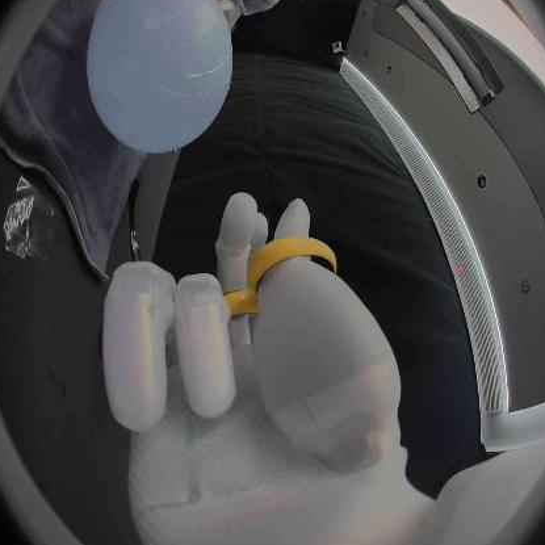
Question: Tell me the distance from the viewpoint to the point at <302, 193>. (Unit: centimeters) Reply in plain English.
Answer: The distance between the lens and the point at <302, 193> is 88.7 cm.

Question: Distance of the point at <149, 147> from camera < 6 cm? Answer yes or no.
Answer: no

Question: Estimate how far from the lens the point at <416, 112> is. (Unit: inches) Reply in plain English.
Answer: Along the camera's viewing axis, the point at <416, 112> is 38.8 in out.

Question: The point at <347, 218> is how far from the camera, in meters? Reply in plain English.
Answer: The depth of the point at <347, 218> is 0.892 m.

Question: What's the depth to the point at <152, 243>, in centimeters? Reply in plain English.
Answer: The z-distance from the camera to the point at <152, 243> is 33.1 cm.

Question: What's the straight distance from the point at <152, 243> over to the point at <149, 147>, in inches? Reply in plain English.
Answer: The segment joining the point at <152, 243> and the point at <149, 147> has a length of 9.2 in.

